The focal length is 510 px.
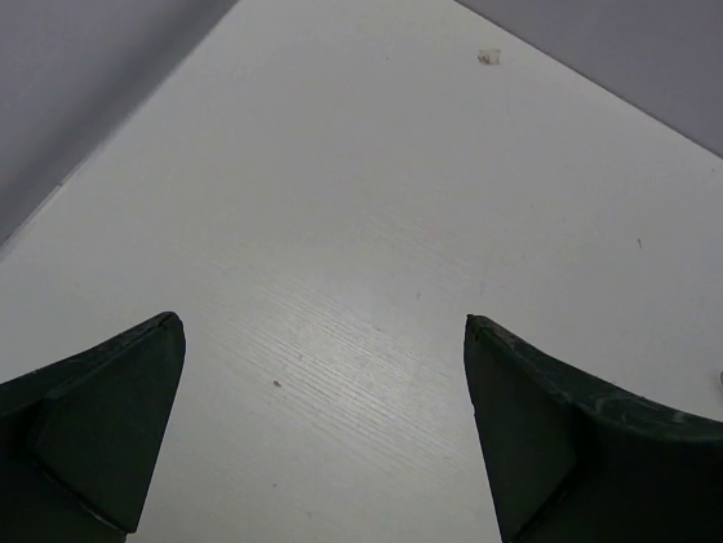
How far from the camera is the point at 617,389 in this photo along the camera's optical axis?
91 millimetres

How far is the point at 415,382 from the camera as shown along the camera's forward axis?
1.478 ft

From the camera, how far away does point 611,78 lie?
59.8cm

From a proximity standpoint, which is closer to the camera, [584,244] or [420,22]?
[584,244]

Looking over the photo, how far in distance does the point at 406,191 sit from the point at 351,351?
0.171 meters

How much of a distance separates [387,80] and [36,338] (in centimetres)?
42.0

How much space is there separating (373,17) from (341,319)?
0.355 m

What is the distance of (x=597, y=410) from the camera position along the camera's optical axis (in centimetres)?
7.9

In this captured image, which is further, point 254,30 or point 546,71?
point 546,71

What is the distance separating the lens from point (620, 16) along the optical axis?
538 millimetres

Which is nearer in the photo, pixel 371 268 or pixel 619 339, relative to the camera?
pixel 371 268

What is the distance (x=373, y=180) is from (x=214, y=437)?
27.9 cm

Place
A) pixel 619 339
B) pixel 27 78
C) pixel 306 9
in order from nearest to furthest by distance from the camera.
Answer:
pixel 27 78 → pixel 619 339 → pixel 306 9

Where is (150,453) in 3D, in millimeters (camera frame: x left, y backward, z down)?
(52, -122, 45)

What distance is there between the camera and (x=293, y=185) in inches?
19.18

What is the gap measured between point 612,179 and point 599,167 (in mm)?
19

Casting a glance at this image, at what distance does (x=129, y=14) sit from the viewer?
1.518 feet

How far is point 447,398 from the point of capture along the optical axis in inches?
17.79

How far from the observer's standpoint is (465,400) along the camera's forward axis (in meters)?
0.455

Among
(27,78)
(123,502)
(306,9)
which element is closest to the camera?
(123,502)

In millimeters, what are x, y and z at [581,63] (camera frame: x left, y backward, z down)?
(-259, -601, -244)

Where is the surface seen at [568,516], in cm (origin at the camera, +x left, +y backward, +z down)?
(-3.3, -8.2, 3.9)

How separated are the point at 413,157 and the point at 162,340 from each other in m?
0.432
